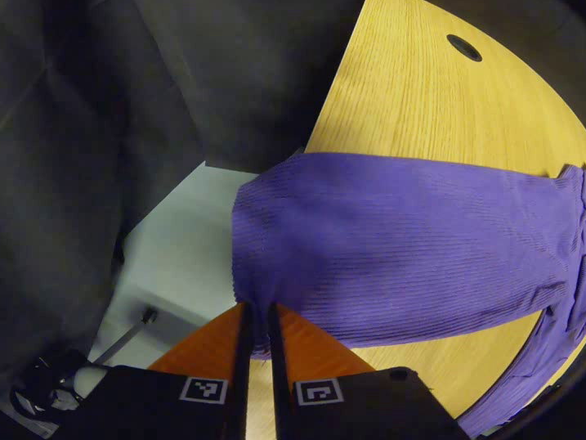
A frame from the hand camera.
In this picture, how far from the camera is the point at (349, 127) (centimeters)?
18.7 centimeters
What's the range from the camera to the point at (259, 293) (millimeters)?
153 millimeters
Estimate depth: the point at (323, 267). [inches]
6.3 inches
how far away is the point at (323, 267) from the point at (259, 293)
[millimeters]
43 millimeters
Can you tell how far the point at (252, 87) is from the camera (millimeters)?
483 millimeters
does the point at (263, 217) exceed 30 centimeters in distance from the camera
no
